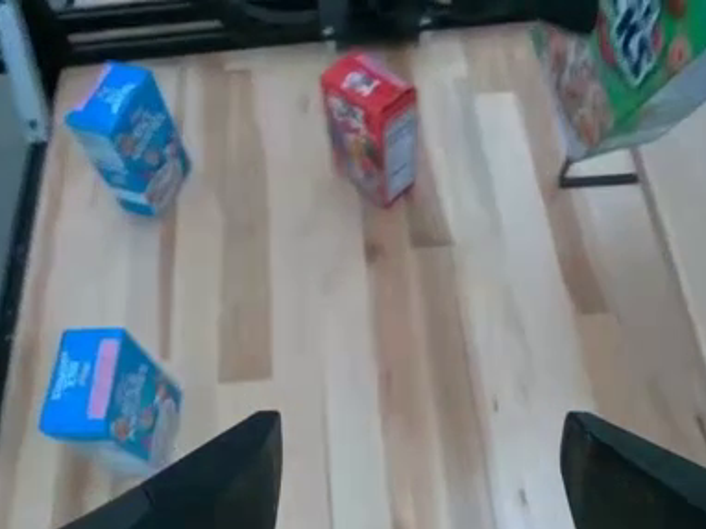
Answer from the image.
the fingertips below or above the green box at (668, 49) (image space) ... below
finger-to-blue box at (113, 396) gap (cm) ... 33.1
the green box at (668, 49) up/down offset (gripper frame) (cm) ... up by 7.7
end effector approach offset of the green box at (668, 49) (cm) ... 13.4
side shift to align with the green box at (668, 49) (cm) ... right by 9.3
